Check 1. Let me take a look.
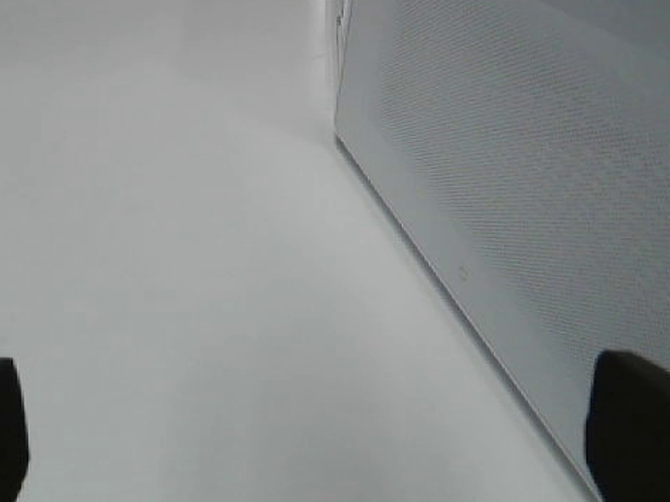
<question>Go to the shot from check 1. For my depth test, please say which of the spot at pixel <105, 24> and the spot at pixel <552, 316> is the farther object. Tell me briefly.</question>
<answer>The spot at pixel <105, 24>, by depth.</answer>
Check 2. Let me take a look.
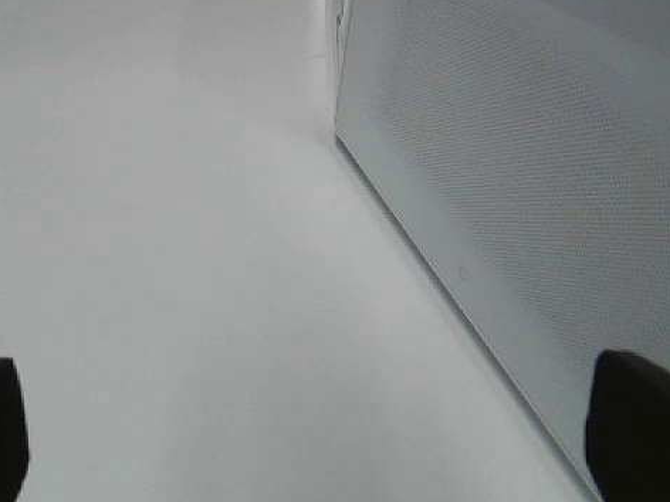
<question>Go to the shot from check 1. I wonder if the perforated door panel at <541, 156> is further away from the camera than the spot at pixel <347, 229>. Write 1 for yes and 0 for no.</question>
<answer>0</answer>
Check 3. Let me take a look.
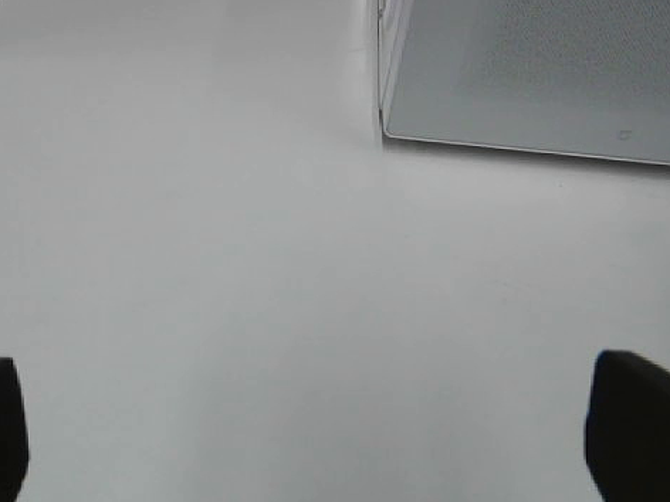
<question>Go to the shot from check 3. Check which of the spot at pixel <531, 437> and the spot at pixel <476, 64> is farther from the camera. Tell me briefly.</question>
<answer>Farther: the spot at pixel <476, 64></answer>
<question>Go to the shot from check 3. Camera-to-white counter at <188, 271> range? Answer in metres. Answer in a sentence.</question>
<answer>Its depth is about 0.442 meters.</answer>
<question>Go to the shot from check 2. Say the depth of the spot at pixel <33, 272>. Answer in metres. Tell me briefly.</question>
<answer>About 0.438 meters.</answer>
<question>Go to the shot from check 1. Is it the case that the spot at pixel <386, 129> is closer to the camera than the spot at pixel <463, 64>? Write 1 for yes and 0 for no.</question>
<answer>0</answer>
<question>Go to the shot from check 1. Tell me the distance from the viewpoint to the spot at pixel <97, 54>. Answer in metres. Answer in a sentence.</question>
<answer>I'd estimate 0.588 meters.</answer>
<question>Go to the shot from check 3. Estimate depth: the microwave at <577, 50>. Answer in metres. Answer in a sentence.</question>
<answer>The depth is 0.456 meters.</answer>
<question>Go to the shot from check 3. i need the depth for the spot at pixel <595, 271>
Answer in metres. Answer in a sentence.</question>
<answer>That's 0.472 meters.</answer>
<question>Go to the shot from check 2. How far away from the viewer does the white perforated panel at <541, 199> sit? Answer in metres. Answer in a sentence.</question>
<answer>I'd estimate 0.348 meters.</answer>
